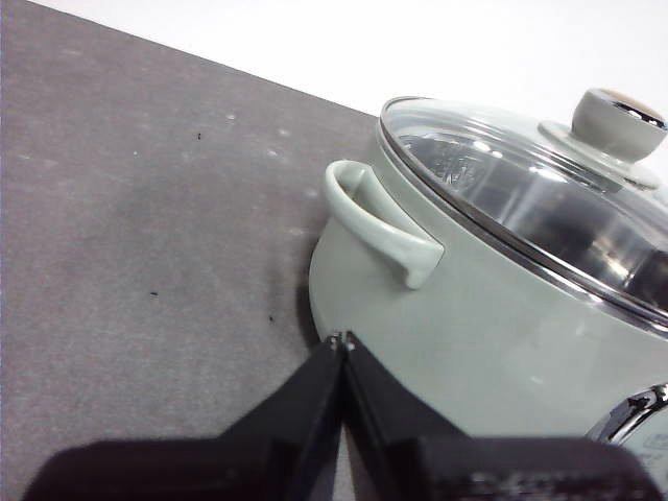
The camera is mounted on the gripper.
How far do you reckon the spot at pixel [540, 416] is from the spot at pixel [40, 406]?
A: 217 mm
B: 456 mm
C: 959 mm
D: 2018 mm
A
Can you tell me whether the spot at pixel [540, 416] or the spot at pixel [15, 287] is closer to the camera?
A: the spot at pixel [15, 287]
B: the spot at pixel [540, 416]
B
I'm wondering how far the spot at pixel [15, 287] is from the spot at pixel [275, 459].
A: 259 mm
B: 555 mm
A
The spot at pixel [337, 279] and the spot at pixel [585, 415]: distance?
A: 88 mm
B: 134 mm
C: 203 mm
B
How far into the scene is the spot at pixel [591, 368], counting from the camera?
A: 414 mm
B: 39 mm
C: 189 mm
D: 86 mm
C
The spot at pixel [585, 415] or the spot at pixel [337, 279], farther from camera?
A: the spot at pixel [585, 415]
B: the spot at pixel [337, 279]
B
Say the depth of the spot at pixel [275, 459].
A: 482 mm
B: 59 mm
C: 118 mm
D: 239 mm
B
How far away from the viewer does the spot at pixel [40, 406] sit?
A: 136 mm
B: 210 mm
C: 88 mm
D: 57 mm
B
